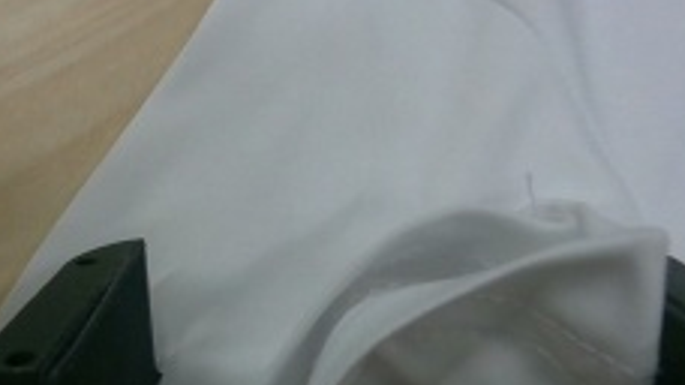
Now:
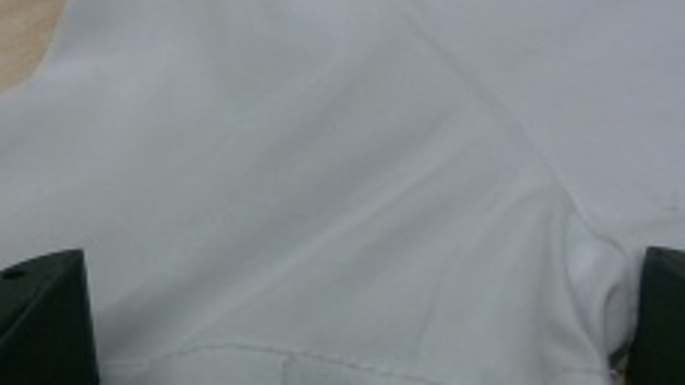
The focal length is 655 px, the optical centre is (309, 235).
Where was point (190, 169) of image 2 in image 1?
[354, 90]
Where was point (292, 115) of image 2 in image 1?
[451, 46]
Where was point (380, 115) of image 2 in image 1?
[533, 52]
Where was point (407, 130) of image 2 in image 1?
[559, 68]
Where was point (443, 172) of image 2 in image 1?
[592, 111]
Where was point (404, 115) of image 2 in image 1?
[556, 54]
